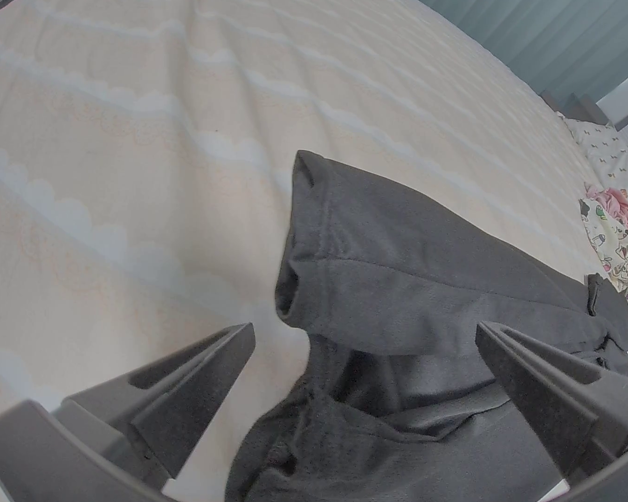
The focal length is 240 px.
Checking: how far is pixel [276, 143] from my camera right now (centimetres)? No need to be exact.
15

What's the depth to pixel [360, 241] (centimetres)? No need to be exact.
12

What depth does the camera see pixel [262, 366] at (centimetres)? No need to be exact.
10

